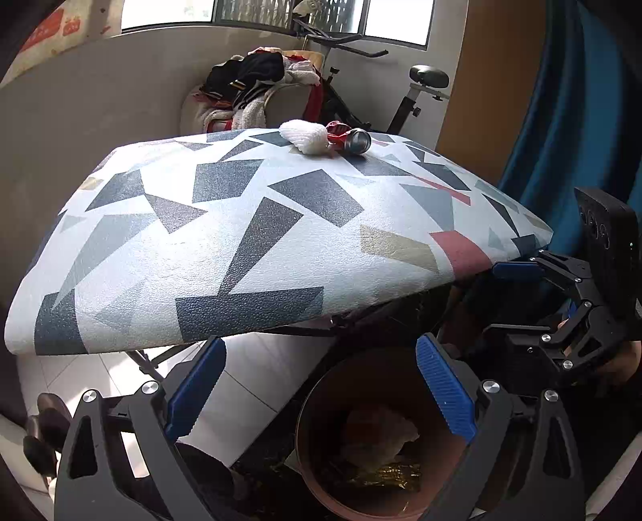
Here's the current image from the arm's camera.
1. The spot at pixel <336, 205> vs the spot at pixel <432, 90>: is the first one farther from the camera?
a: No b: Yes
a
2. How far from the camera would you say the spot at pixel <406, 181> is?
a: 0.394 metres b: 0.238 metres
a
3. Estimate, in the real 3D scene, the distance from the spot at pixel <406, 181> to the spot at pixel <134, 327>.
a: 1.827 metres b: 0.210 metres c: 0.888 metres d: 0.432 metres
d
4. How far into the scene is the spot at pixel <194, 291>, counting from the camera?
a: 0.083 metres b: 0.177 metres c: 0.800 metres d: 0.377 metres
b
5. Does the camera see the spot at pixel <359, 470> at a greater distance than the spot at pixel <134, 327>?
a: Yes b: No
a
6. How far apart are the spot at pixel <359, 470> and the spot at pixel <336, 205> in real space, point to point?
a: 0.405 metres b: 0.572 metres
a
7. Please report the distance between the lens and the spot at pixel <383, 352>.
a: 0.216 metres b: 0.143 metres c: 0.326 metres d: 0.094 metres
c
